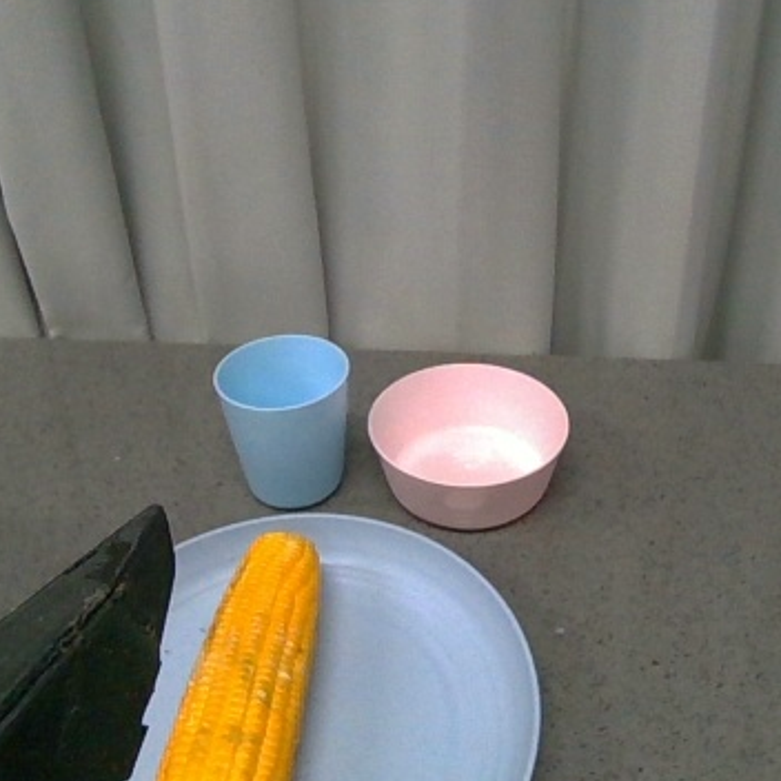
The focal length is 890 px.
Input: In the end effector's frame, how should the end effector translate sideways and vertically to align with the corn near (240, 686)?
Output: It's 9.3 cm to the left and 23.8 cm down in the gripper's frame.
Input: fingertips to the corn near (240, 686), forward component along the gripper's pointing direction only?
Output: Looks like 16.4 cm.
